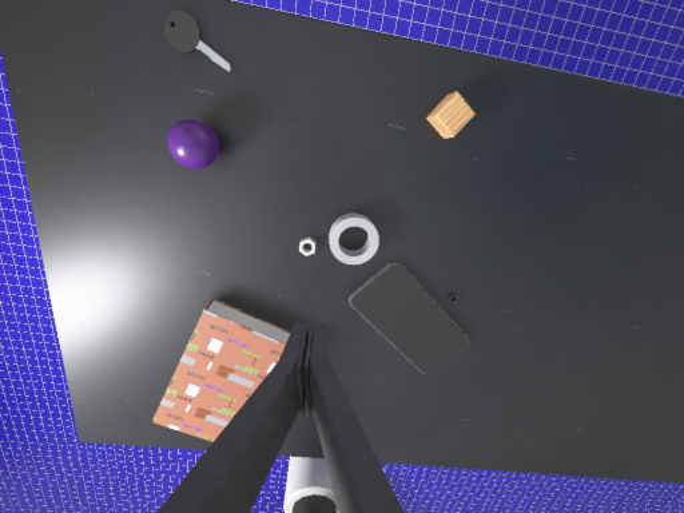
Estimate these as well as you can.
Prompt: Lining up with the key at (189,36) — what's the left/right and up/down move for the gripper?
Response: It needs 4 inches left and 6 inches up.

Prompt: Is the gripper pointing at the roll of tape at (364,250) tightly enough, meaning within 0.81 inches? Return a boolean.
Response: False

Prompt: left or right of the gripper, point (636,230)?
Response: Confirmed: right.

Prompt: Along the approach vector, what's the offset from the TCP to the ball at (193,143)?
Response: About 7 inches.

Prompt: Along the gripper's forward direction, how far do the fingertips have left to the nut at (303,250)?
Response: 8 inches forward.

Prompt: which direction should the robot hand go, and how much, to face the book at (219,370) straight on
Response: Move 5 inches left and 7 inches down to align with the book at (219,370).

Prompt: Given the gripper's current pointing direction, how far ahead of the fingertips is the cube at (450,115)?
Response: Something like 7 inches.

